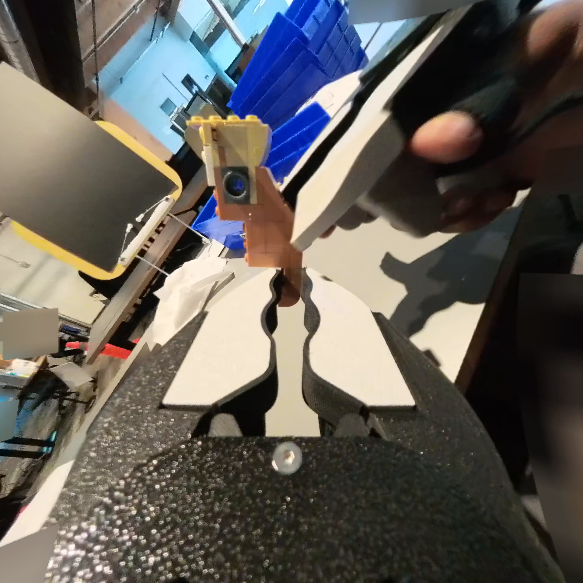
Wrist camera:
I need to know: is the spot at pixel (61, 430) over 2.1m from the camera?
yes

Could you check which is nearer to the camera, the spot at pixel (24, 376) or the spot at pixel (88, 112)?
The closer one is the spot at pixel (24, 376).

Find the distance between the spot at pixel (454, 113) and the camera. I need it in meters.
0.09m or so.

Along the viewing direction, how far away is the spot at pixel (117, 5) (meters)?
Maybe 4.70m.

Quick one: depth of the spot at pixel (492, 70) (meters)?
Its depth is about 0.09m.

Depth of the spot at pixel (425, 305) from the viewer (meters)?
It's 0.22m away.

